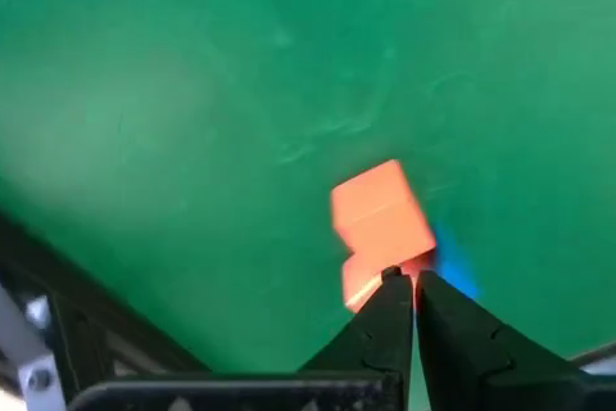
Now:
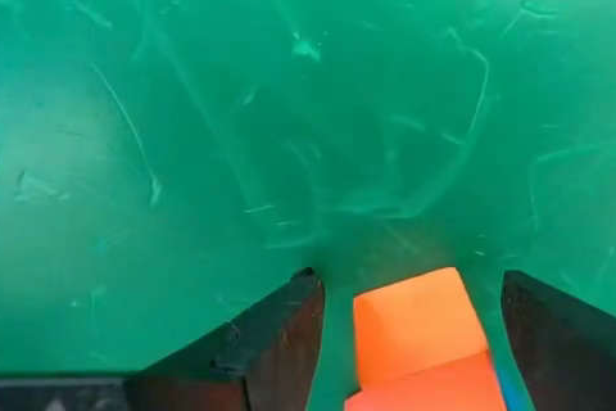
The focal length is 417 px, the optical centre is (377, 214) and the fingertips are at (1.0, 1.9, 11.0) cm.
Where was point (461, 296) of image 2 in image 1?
[397, 173]
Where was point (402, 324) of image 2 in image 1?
[363, 194]
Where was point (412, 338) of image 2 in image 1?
[366, 203]
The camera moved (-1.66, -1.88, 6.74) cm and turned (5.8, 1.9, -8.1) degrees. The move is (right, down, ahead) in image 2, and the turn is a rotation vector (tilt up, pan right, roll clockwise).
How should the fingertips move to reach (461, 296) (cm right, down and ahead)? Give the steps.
Match in image 1: (397, 173)
Lens distortion: small
Without the rotation = (397, 173) rotated by (-5.8, -1.9, 8.1) degrees = (386, 217)
Disparity in y = 217 − 296 = -79 px
Pixels from centre = 217 − 214 = 3 px
Depth = (focal length × move down − pixels from centre × move ahead) ÷ disparity = (417 × (-1.88) − 3 × 6.74) ÷ (-79) = (-783.96 − 20.22) ÷ (-79) = -804.18 ÷ (-79) = 10.2 cm
Right of the camera = (x − centre x) × depth ÷ focal length = (461 − 377) × 10.2 ÷ 417 = 2.1 cm
Down from the camera = (y − centre y) × depth ÷ focal length = (296 − 214) × 10.2 ÷ 417 = 2.0 cm
From the fingertips = (right, down, depth) − fingertips = (2.1, 2.0, 10.2) − (1.0, 1.9, 11.0) = (1.1, 0.1, -0.8) cm
Would the fingertips close on that exact spot? yes
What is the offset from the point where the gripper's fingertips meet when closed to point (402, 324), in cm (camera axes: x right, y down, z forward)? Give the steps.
Match in image 1: (363, 194)
Lens distortion: small
Without the rotation = (363, 194) rotated by (-5.8, -1.9, 8.1) degrees = (349, 233)
Disparity in y = 233 − 324 = -91 px
Pixels from centre = 233 − 214 = 19 px
Depth = (focal length × move down − pixels from centre × move ahead) ÷ disparity = (417 × (-1.88) − 19 × 6.74) ÷ (-91) = (-783.96 − 128.06) ÷ (-91) = -912.02 ÷ (-91) = 10.0 cm
Right of the camera = (x − centre x) × depth ÷ focal length = (402 − 377) × 10.0 ÷ 417 = 0.6 cm
Down from the camera = (y − centre y) × depth ÷ focal length = (324 − 214) × 10.0 ÷ 417 = 2.6 cm
From the fingertips = (right, down, depth) − fingertips = (0.6, 2.6, 10.0) − (1.0, 1.9, 11.0) = (-0.4, 0.7, -1.0) cm
Would the fingertips close on that exact spot? yes
